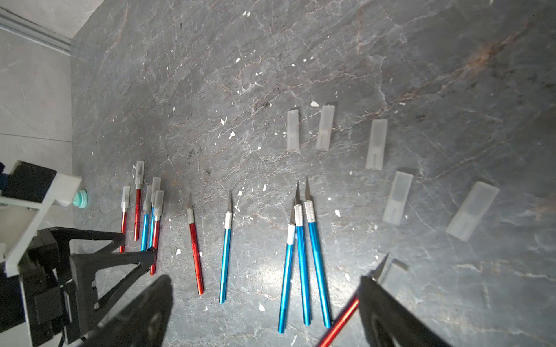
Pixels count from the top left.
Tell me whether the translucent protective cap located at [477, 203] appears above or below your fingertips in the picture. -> The translucent protective cap located at [477, 203] appears above the fingertips in the picture.
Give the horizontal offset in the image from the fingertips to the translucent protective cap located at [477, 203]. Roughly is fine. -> 15 cm right to line up with the translucent protective cap located at [477, 203].
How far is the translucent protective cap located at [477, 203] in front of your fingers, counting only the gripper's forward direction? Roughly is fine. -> It's 6 cm.
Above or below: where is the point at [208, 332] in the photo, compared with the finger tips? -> In the photo, the point at [208, 332] is below the finger tips.
